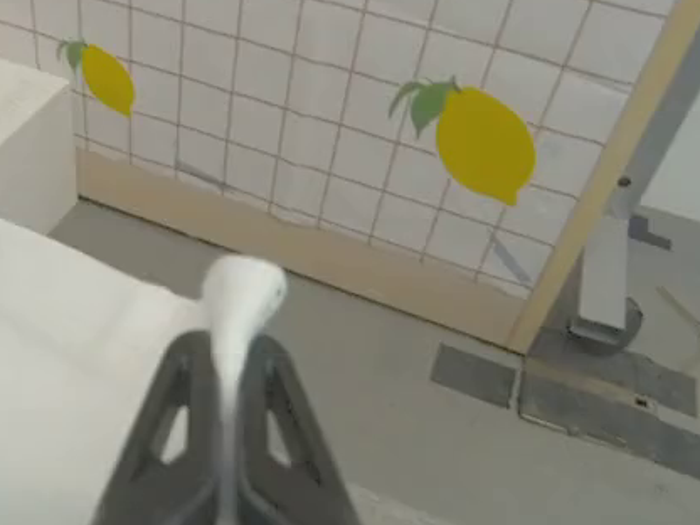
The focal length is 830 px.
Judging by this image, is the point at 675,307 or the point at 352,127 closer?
the point at 352,127

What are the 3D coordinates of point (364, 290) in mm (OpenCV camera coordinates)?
(13, 27, 809)

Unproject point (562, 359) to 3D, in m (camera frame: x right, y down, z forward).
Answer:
(0.194, 0.091, 0.819)

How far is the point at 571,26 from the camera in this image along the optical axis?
60.5 centimetres

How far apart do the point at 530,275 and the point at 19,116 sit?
46.2cm

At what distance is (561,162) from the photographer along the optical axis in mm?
672

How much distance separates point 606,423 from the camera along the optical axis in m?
0.78

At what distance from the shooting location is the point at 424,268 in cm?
77.3

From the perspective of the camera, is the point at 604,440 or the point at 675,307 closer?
the point at 604,440

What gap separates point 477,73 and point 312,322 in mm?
278

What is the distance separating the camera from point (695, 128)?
81.4 cm

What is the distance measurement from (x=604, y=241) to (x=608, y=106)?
0.757 feet

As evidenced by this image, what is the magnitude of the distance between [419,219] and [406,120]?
9.6cm

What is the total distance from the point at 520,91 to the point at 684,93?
212 millimetres

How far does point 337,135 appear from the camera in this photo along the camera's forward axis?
710 millimetres

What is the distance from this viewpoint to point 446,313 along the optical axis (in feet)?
2.61

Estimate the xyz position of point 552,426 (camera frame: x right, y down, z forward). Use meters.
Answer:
(0.173, 0.143, 0.763)

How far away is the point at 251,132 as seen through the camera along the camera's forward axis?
2.400 ft

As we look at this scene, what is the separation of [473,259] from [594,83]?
18.6 centimetres

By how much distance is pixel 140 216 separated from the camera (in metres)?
0.83
